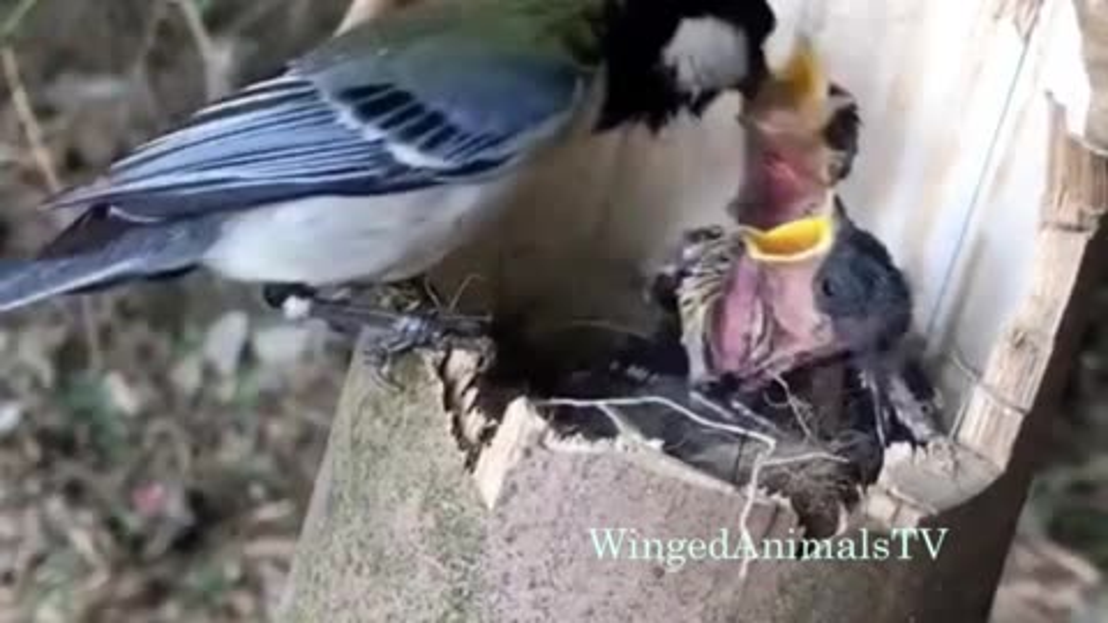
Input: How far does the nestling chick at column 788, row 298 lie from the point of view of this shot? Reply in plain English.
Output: Estimated at 42.6 centimeters.
